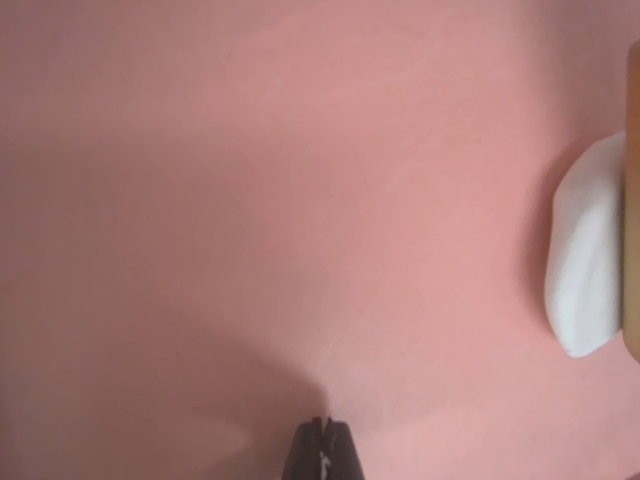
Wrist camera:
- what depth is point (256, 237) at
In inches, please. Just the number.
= 3.4
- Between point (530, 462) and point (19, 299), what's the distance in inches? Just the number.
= 6.5
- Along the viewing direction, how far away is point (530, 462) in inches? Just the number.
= 5.1
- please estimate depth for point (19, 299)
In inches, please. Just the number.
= 2.8
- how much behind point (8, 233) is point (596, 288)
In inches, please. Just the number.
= 1.5
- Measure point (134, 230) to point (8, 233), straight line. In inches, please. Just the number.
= 0.9
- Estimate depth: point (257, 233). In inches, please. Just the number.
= 3.4
